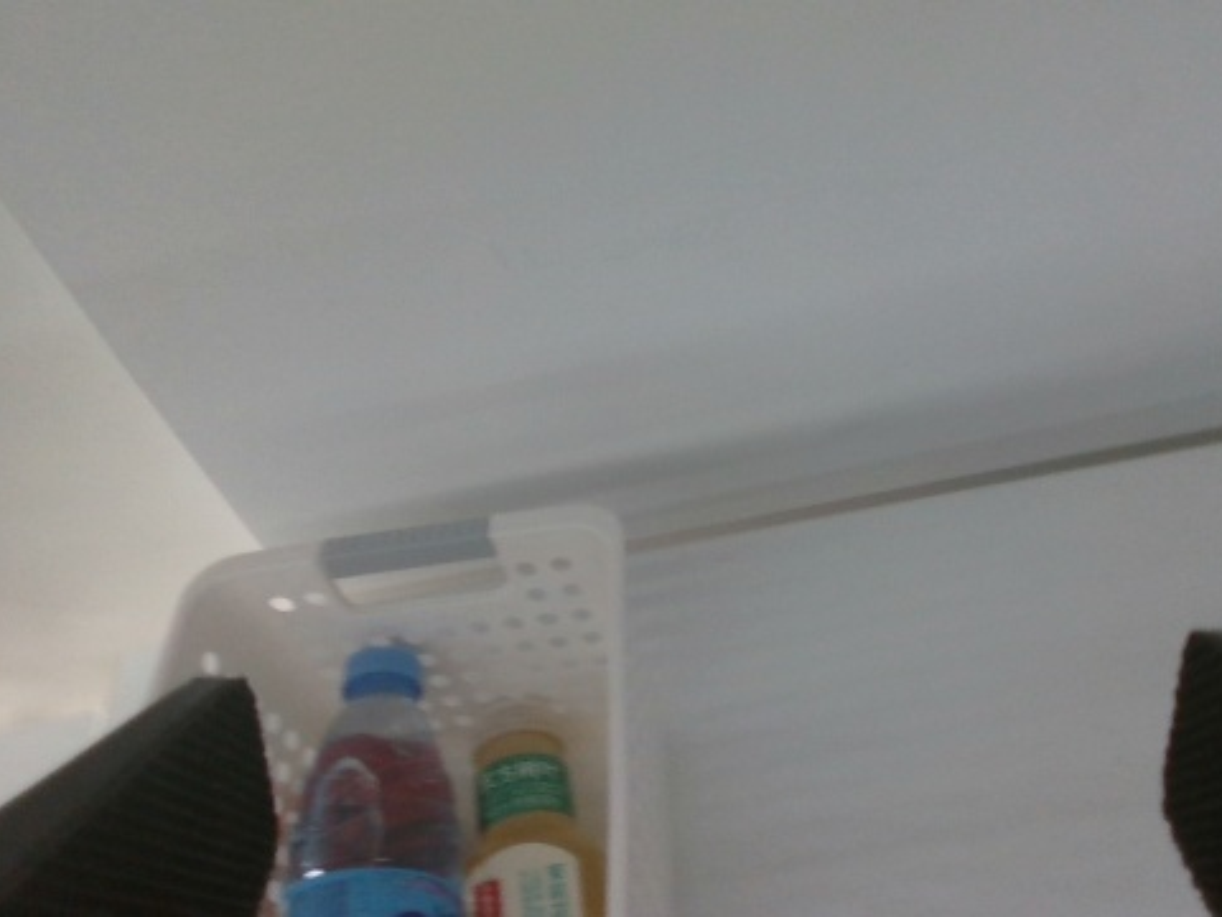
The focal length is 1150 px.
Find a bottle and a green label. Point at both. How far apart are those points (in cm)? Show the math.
Bottle: pixel (378, 829), depth ≈ 41.6 cm
Green label: pixel (525, 785), depth ≈ 48.6 cm
Gap across the image ≈ 4.4 cm
Depth gap = 48.6 - 41.6 = 7.0 cm
Straight-line distance = √(gap across the image² + depth gap²) = √(4.4² + 7.0²) = 8.3 cm
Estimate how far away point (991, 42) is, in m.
0.472
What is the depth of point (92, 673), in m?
0.730
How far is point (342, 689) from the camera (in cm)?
48.2
